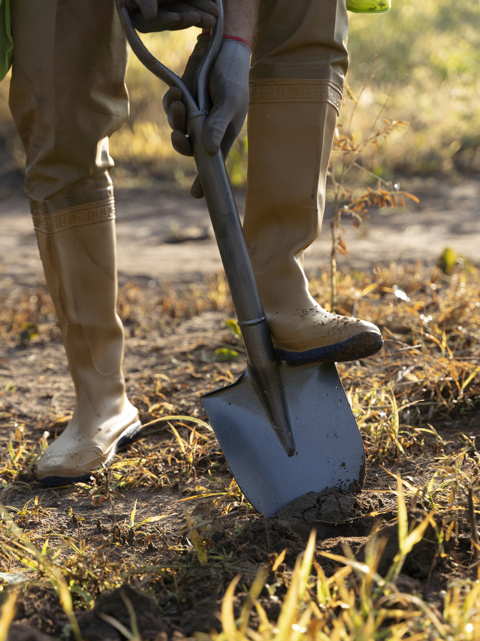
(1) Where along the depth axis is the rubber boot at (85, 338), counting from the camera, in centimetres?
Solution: 132.8 cm.
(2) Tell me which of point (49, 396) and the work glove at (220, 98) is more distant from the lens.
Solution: Point (49, 396).
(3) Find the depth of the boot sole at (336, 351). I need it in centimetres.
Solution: 115.4 cm.
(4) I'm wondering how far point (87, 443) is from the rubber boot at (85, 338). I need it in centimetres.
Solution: 16.3 cm.
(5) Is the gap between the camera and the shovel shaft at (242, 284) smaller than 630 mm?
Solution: No.
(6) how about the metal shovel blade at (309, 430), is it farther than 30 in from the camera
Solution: Yes.
